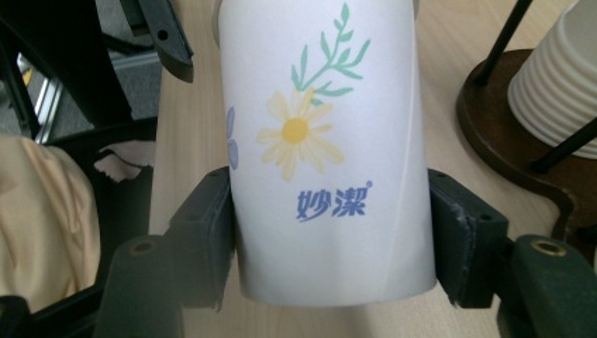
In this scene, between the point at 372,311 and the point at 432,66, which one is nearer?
the point at 372,311

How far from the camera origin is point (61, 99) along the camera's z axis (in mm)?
1238

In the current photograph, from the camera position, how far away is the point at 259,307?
0.150 m

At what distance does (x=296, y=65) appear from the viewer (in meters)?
0.060

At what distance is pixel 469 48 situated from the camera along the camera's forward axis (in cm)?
22.4

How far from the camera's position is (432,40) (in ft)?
0.758

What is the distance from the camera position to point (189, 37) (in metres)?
0.252

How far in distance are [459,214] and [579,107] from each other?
13.0cm

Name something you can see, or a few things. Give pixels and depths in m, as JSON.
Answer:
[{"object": "cup", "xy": [324, 141], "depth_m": 0.059}]

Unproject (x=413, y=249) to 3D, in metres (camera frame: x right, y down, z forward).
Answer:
(0.025, 0.017, 0.064)

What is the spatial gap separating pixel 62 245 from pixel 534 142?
319 mm

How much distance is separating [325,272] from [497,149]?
0.154m

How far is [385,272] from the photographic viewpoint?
0.062m

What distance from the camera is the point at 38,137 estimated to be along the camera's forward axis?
1104 millimetres

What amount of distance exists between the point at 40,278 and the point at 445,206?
0.237m

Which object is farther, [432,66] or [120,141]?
[120,141]

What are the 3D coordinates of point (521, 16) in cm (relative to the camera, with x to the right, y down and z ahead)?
(11.4, -7.8, 15.4)

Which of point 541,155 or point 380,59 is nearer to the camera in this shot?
point 380,59
